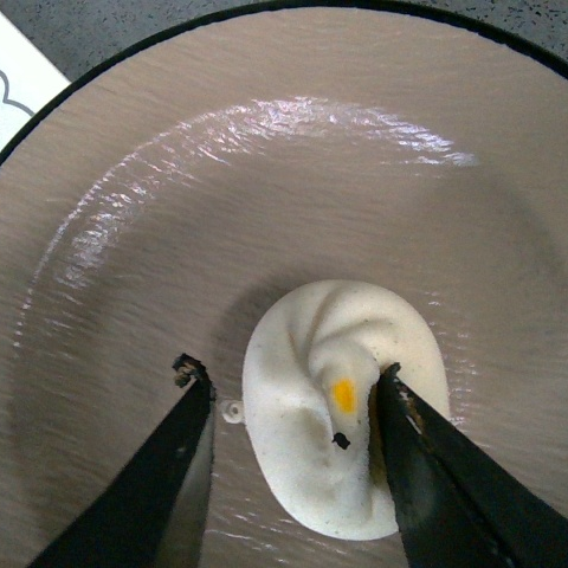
whats the distance gripper tips -> the plate near (262, 153)
Measure in centimeters. 8.8
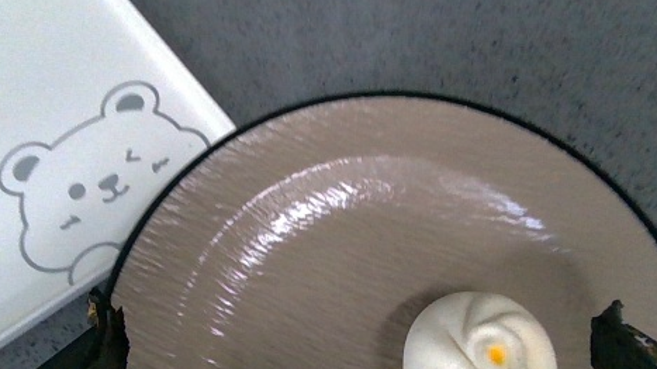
whats the distance gripper tips -> the plate near (272, 285)
Measure in centimeters. 14.0
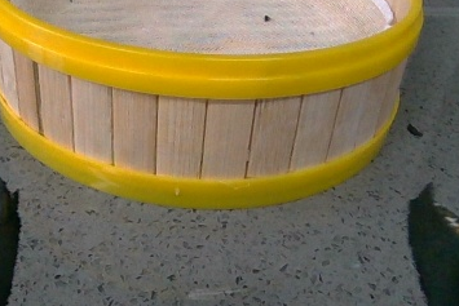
whats the distance gripper tips -> the steamer basket near (144, 124)
Measure in centimeters. 9.4
